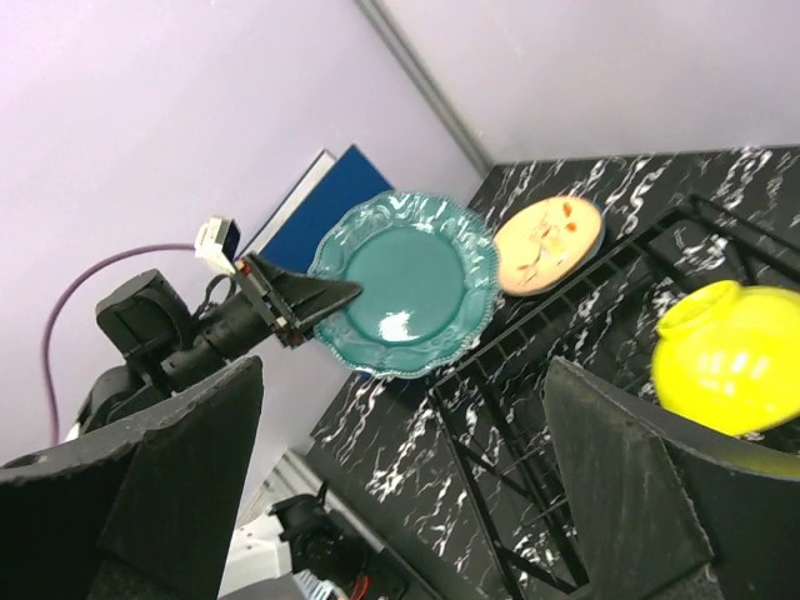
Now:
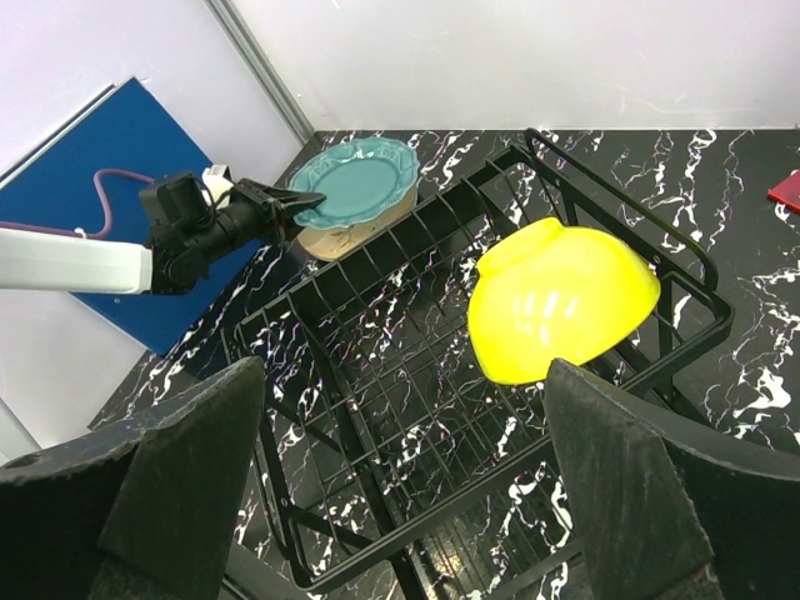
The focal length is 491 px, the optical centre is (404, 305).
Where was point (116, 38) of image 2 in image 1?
[332, 111]
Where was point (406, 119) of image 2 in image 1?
[592, 144]
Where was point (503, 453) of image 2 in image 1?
hidden
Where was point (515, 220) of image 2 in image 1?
[717, 251]
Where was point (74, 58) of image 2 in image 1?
[303, 133]
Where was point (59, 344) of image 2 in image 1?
[290, 366]
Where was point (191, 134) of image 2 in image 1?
[388, 181]
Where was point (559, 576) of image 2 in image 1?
out of view
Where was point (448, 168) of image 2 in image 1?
[637, 196]
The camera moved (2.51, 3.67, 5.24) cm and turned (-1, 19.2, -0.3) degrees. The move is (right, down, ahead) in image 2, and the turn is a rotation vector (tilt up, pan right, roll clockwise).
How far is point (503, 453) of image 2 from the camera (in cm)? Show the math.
Same point in image 1: hidden, so can't triangulate
Depth ≈ 49.6 cm
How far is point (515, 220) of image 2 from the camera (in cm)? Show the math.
Same point in image 1: (717, 251)
Lens distortion: small
With the camera's turn undone = (717, 251) rotated by (1, -19.2, 0.3) degrees = (521, 251)
Shift in y = 251 - 220 = 31 px
Pixels from centre = 251 - 305 = -54 px
Depth = (focal length · move down - pixels from centre · move ahead) / shift = (491 · 3.67 - (-54) · 5.24) / 31 = (1801.97 - (-282.96)) / 31 = 2084.93 / 31 = 67.3 cm
